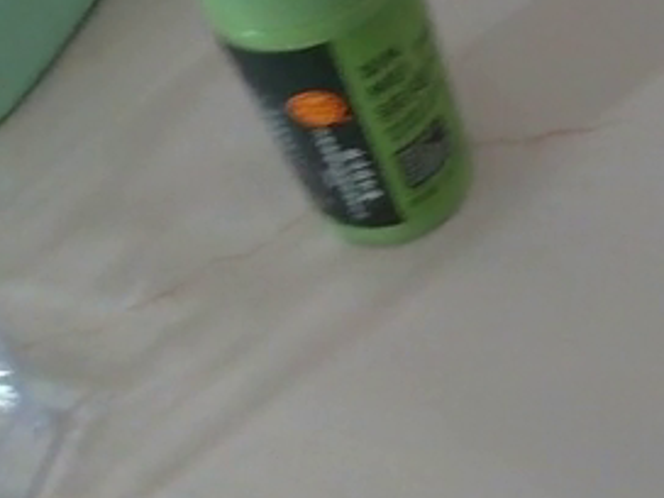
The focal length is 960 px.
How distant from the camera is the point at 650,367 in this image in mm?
232

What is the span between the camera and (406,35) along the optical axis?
0.718 ft

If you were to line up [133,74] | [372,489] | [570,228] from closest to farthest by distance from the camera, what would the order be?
1. [372,489]
2. [570,228]
3. [133,74]

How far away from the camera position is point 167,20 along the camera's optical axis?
13.85 inches

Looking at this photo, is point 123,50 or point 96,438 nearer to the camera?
point 96,438

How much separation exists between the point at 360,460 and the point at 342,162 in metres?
0.075

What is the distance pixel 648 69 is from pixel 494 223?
2.72 inches

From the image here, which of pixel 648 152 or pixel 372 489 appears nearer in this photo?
pixel 372 489

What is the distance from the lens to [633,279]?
0.807 ft

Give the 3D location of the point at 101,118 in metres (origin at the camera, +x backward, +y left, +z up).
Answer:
(-0.335, 0.077, 0.044)

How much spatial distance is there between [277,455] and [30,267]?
109 millimetres

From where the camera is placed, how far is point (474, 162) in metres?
0.281

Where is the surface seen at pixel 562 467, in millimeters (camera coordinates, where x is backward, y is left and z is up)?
(-226, -56, -53)

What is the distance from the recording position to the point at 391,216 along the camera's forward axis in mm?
261

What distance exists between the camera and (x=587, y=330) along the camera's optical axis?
9.54 inches

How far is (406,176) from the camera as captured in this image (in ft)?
0.819

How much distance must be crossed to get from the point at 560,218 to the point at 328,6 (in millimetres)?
99

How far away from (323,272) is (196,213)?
4.9 cm

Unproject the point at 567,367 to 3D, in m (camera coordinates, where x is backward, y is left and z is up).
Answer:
(-0.239, -0.060, -0.030)

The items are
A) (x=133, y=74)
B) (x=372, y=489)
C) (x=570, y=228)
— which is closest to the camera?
(x=372, y=489)

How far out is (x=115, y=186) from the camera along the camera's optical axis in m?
0.316

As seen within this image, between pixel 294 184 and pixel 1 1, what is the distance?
4.71 inches

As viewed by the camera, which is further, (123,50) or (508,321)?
(123,50)
